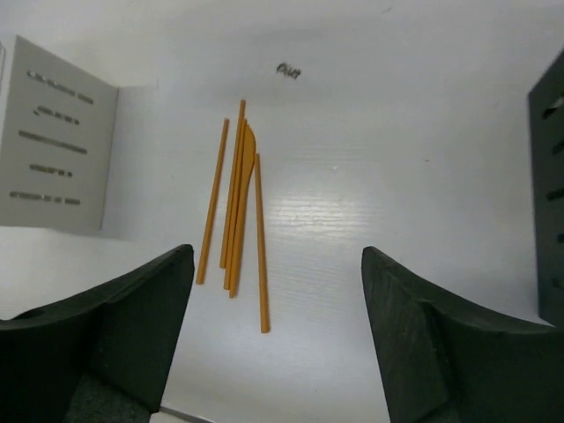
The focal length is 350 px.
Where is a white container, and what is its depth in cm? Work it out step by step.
Location: (57, 109)
Endpoints: (59, 57), (59, 228)
Apparent size = 228 − 57 = 171 px
True size ≈ 19.1 cm
Depth = focal length × true size / apparent size = 350 × 19.1 / 171 = 39.1 cm
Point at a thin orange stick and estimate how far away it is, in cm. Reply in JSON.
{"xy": [204, 253], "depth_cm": 38.4}
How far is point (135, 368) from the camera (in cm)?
9.3
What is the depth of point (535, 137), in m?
0.279
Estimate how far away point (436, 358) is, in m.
0.072
